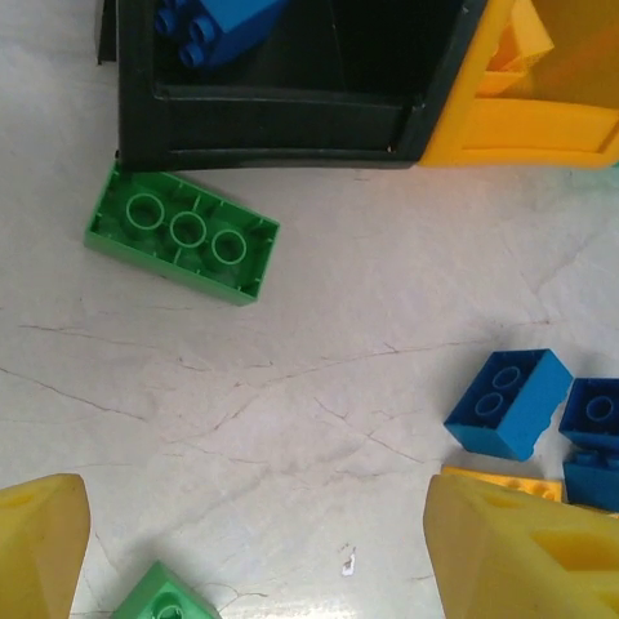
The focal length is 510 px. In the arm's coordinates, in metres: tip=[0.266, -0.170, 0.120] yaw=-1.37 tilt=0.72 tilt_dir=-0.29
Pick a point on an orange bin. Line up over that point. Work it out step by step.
Orange bin: at (562, 83)
Where the gripper would land: (149, 450)
Error right in the picture ≈ 0.203 m
Error up in the picture ≈ 0.177 m
Picture right, in the arm's axes = (cos(yaw), sin(yaw)) = (cos(-1.37), sin(-1.37)) = (0.199, -0.980)
Picture up, in the arm's axes = (-sin(yaw), cos(yaw)) = (0.980, 0.199)
Move = error right × picture right + error up × picture up = 0.203 × (0.199, -0.980) + 0.177 × (0.980, 0.199) = (0.214, -0.164) m
New position = tip + move = (0.266, -0.170) + (0.214, -0.164) = (0.480, -0.334) m
Distance to move = √(0.214² + (-0.164)²) = 0.270 m
Lined up already (within 0.02 m)? 0.270 ≥ 0.02, so no
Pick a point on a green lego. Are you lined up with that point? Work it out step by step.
Green lego: at (155, 222)
Where the gripper would land: (149, 450)
Error right in the picture ≈ -0.003 m
Error up in the picture ≈ 0.080 m
Picture right, in the arm's axes = (cos(yaw), sin(yaw)) = (cos(-1.37), sin(-1.37)) = (0.199, -0.980)
Picture up, in the arm's axes = (-sin(yaw), cos(yaw)) = (0.980, 0.199)
Move = error right × picture right + error up × picture up = -0.003 × (0.199, -0.980) + 0.080 × (0.980, 0.199) = (0.078, 0.019) m
New position = tip + move = (0.266, -0.170) + (0.078, 0.019) = (0.344, -0.151) m
Distance to move = √(0.078² + 0.019²) = 0.080 m
Lined up (within 0.02 m)? 0.080 ≥ 0.02, so no
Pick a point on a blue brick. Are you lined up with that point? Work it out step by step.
Blue brick: at (499, 419)
Where the gripper would land: (149, 450)
Error right in the picture ≈ 0.138 m
Error up in the picture ≈ 0.009 m
Picture right, in the arm's axes = (cos(yaw), sin(yaw)) = (cos(-1.37), sin(-1.37)) = (0.199, -0.980)
Picture up, in the arm's axes = (-sin(yaw), cos(yaw)) = (0.980, 0.199)
Move = error right × picture right + error up × picture up = 0.138 × (0.199, -0.980) + 0.009 × (0.980, 0.199) = (0.036, -0.133) m
New position = tip + move = (0.266, -0.170) + (0.036, -0.133) = (0.302, -0.303) m
Distance to move = √(0.036² + (-0.133)²) = 0.138 m
Lined up (within 0.02 m)? 0.138 ≥ 0.02, so no
